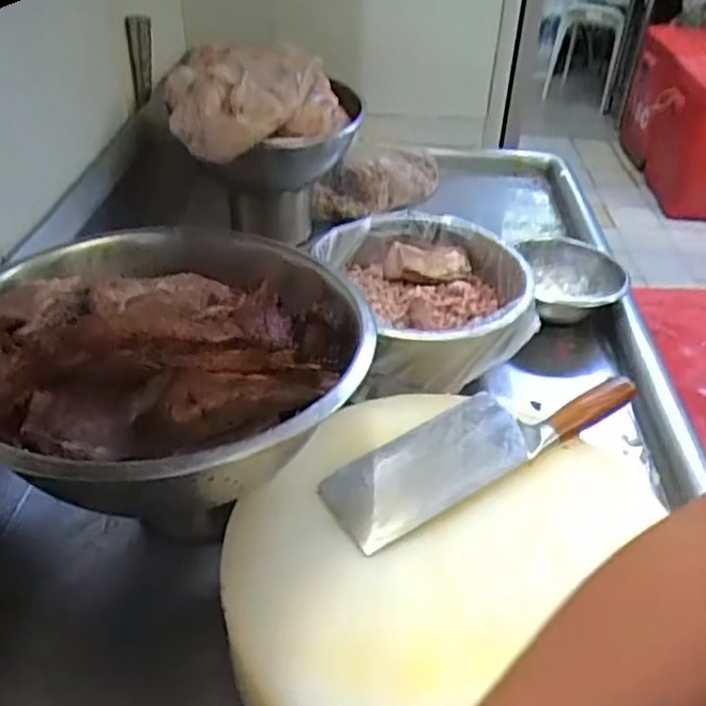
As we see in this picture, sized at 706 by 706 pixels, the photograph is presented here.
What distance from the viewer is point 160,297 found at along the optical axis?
0.57 m

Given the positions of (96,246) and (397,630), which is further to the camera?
(96,246)

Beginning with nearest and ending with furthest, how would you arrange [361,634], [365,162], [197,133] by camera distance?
1. [361,634]
2. [197,133]
3. [365,162]

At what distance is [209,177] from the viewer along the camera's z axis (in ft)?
3.38

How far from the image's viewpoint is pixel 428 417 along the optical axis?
663mm

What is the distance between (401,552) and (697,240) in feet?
8.19

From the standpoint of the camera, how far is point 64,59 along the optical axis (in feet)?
3.04

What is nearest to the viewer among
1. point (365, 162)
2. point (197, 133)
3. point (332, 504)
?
point (332, 504)

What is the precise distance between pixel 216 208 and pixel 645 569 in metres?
0.91

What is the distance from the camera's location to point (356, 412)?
2.138 feet

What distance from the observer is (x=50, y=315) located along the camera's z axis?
549 mm

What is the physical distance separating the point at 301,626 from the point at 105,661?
20.9cm

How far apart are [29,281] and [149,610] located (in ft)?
0.99

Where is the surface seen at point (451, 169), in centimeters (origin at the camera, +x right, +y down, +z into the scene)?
(18.0, -33.3, 126.2)

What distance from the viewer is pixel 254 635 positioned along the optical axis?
1.565 feet

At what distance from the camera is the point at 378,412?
2.164 feet

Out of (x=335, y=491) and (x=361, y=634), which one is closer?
(x=361, y=634)

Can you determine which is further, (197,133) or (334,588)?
(197,133)

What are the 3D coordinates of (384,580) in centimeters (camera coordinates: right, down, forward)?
(2.4, 17.6, 53.6)

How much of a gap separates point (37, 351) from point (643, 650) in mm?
400

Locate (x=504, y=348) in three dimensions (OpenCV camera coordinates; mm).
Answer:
(159, -5, 730)

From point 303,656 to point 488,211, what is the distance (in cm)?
90.4

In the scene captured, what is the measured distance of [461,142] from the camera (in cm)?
124.1
